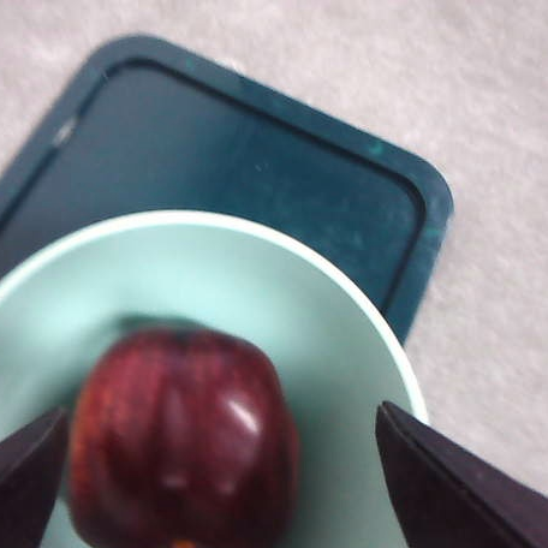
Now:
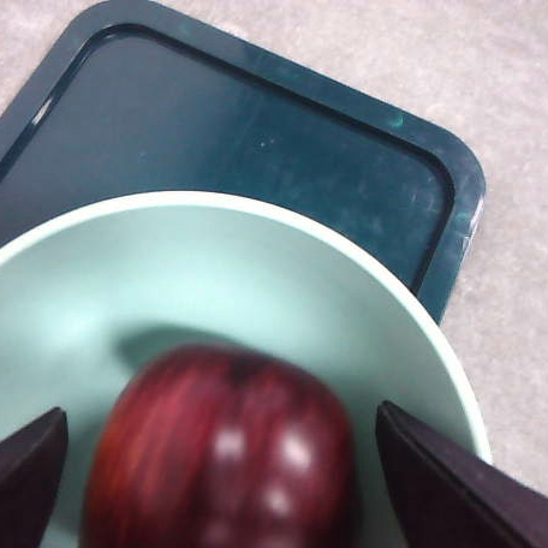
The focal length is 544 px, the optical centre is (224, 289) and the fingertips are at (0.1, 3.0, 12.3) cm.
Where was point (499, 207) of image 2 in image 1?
[466, 225]
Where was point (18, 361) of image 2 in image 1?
[40, 358]
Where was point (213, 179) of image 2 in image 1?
[212, 198]
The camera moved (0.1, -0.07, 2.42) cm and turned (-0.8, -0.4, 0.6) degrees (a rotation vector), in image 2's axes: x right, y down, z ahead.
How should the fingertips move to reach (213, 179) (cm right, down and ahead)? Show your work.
Same point in image 1: (212, 198)
Lens distortion: small
With the camera's turn undone = (212, 198) rotated by (0.8, 0.4, -0.6) degrees = (215, 190)
Shift in y = 190 - 179 = 11 px
Pixels from centre = 190 - 289 = -99 px
Depth = (focal length * move down - pixels from centre * move ahead) / shift = (544 * (-0.07) - (-99) * 2.42) / 11 = (-38.08 - (-239.58)) / 11 = 201.5 / 11 = 18.3 cm
Right of the camera = (x - centre x) * depth / focal length = (213 - 224) * 18.3 / 544 = -0.4 cm
Down from the camera = (y - centre y) * depth / focal length = (179 - 289) * 18.3 / 544 = -3.7 cm
From the fingertips = (right, down, depth) - fingertips = (-0.4, -3.7, 18.3) - (0.1, 3.0, 12.3) = (-0.5, -6.7, 6.0) cm
Between the fingers? no
